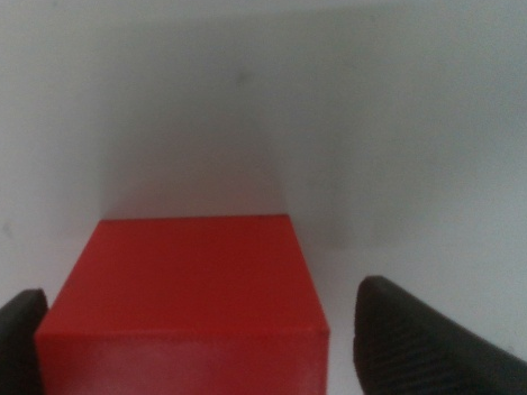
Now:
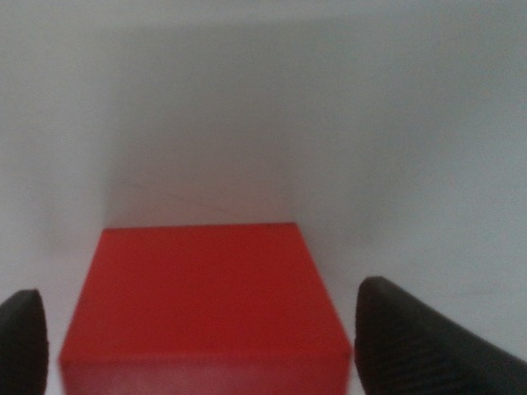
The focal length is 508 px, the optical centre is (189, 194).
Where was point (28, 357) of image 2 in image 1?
on the gripper
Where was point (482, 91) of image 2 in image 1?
out of view
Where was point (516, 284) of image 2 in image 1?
out of view
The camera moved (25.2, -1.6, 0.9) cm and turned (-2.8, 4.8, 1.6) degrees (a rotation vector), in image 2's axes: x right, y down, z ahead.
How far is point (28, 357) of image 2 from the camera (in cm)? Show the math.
Match in image 1: it moves with the camera, so can't triangulate
Depth by eye ≈ 10.6 cm
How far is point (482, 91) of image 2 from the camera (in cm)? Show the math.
Match in image 1: out of view, so can't triangulate
Depth by eye ≈ 14.1 cm
